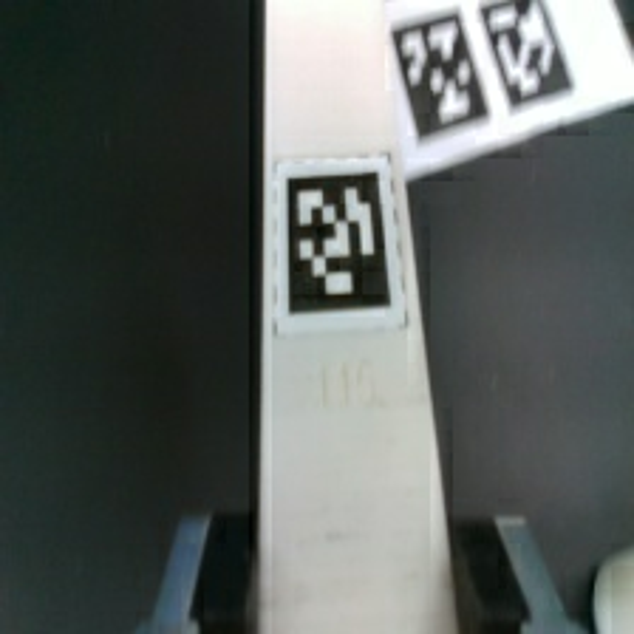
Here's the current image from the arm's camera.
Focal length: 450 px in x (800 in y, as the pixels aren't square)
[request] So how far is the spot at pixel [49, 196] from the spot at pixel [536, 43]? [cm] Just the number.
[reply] 28.3
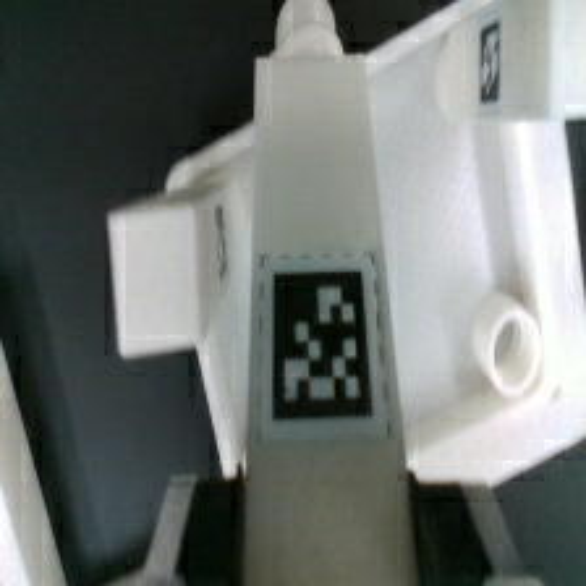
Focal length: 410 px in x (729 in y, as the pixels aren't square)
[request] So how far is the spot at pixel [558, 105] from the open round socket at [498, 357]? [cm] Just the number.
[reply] 15.5
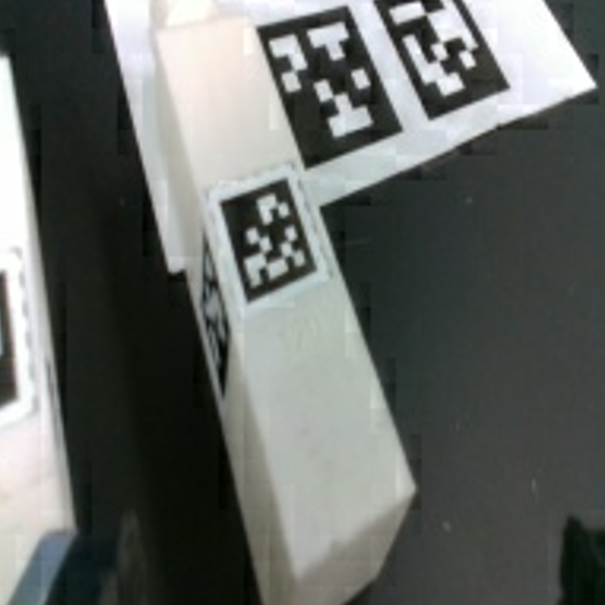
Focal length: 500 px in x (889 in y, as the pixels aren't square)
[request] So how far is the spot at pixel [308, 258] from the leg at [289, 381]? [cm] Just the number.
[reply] 2.3
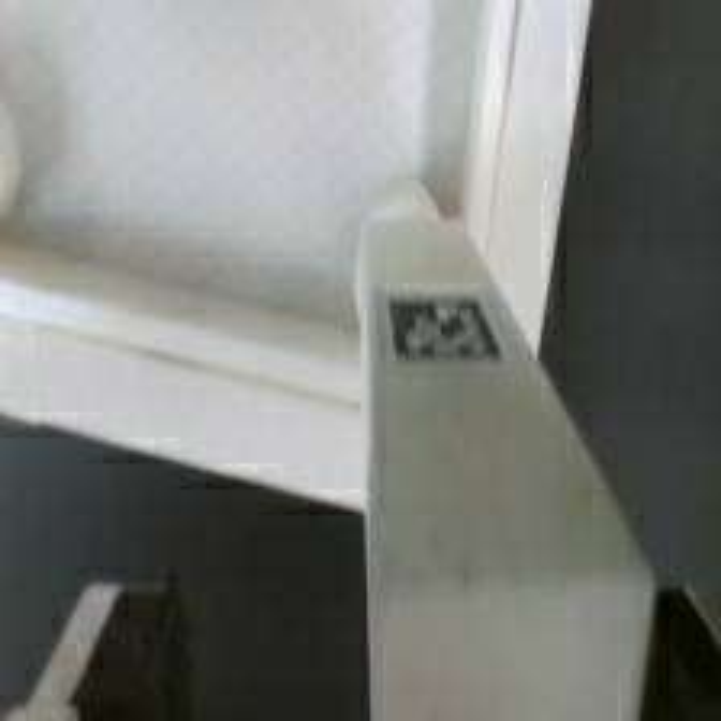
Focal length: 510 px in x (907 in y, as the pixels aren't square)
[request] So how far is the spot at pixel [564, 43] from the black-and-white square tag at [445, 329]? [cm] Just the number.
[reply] 9.9
